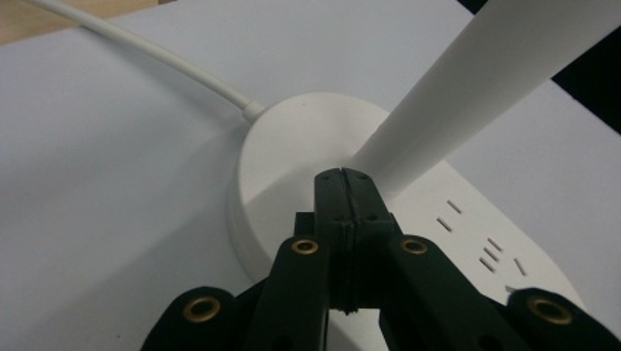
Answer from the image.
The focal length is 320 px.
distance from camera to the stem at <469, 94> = 7.6 centimeters
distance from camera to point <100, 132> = 13.3 centimeters
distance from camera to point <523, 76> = 6.9 centimeters
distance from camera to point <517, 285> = 13.4 centimeters
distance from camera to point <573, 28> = 5.9 centimeters
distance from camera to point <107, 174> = 12.6 centimeters
